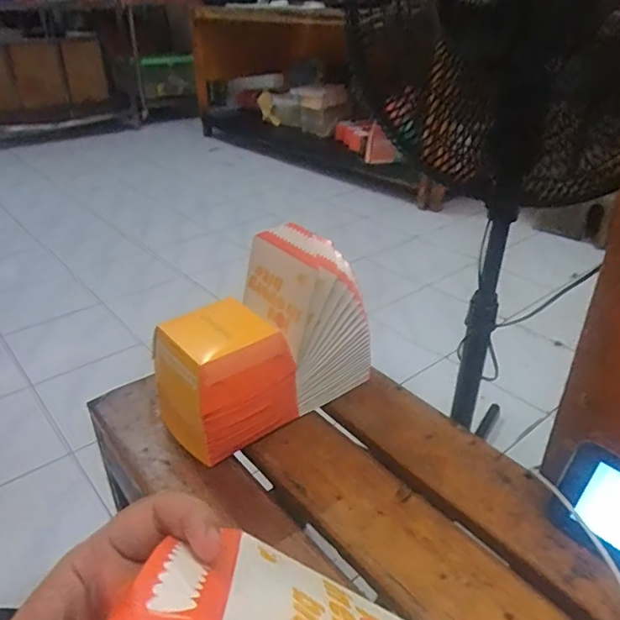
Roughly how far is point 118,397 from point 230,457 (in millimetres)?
177

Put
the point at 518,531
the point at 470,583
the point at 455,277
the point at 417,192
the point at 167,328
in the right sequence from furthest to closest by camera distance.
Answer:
the point at 417,192 > the point at 455,277 > the point at 167,328 > the point at 518,531 > the point at 470,583

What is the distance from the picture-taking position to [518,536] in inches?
17.80

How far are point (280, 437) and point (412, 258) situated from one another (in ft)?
4.554

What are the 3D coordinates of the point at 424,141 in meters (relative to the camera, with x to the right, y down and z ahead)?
(0.512, -0.751, 2.347)

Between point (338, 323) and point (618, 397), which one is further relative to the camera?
point (338, 323)

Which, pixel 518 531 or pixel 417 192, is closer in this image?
pixel 518 531

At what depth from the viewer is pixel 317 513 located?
471mm

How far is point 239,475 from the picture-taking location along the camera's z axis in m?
0.497

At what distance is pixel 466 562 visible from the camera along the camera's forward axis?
0.424m

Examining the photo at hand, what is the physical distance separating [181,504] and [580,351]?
1.183 ft

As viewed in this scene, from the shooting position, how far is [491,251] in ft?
2.468

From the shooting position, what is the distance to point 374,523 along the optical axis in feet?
1.514

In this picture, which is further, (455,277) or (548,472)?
(455,277)

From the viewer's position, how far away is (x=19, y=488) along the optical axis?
41.22 inches

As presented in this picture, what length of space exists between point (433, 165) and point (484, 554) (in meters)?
2.137

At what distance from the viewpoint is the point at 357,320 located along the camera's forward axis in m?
0.566

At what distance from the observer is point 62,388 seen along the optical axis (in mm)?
1335

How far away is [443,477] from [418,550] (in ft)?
0.283

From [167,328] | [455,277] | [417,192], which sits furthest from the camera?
[417,192]

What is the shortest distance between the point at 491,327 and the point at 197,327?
1.562 feet

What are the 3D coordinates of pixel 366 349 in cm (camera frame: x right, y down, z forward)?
(6.5, 4.6, 60.1)

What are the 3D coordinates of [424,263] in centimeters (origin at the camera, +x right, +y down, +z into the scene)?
(39.4, -16.0, 181.0)
